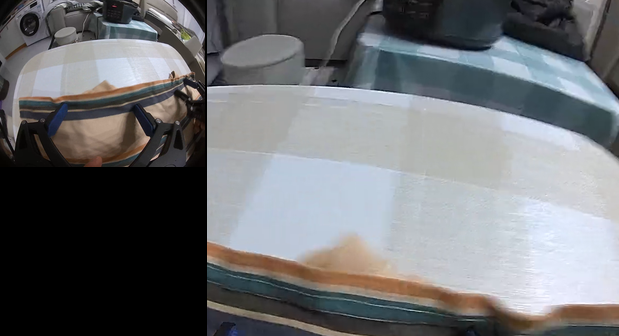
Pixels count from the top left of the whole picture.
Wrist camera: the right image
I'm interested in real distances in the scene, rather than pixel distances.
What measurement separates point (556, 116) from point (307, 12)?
101.1 centimetres

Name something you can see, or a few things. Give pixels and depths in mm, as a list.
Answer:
- checked table (339, 176): 189 mm
- sofa (317, 0): 1133 mm

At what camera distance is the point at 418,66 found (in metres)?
0.609

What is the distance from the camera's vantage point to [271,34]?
4.015ft

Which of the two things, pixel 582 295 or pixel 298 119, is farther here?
pixel 298 119

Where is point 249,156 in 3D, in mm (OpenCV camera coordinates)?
(-103, -11, 190)

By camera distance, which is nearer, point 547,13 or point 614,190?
point 614,190

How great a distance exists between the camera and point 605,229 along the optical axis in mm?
200

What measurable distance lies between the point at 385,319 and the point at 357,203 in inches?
3.05

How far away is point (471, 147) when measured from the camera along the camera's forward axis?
23.1 cm

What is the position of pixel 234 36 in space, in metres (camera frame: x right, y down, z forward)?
(-0.751, -0.640, 1.232)

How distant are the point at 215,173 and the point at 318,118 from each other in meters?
0.085

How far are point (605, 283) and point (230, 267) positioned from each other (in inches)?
7.83

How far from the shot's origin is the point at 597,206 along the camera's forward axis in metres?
0.219

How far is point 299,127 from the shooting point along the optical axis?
21.9 cm

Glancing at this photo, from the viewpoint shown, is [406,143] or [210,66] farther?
[210,66]

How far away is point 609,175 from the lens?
0.259 metres

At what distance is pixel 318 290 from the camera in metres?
0.104
